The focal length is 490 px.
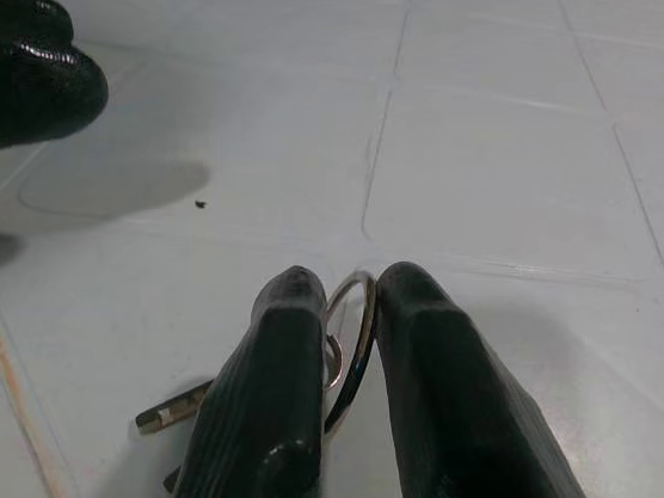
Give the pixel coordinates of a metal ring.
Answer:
(352,331)

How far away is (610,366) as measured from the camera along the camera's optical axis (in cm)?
13.1

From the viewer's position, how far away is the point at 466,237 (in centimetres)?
15.6

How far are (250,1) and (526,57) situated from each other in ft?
0.481

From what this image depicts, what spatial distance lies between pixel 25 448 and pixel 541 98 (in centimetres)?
23.2

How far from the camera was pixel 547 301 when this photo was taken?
0.472 feet

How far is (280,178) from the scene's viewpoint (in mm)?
163

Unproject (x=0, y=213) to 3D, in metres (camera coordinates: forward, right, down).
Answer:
(0.141, -0.098, -0.011)

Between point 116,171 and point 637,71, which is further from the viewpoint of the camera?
point 637,71

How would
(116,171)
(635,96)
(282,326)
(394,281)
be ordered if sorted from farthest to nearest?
1. (635,96)
2. (116,171)
3. (394,281)
4. (282,326)

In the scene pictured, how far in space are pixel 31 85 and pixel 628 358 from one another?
16.1 cm

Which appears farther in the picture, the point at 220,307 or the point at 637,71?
the point at 637,71

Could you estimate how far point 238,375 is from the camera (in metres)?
0.066

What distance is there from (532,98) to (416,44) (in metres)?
0.063

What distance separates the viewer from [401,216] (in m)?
0.158

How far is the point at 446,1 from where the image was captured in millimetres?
296

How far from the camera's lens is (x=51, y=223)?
140mm

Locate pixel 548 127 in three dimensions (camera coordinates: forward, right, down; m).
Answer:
(0.209, 0.092, -0.052)
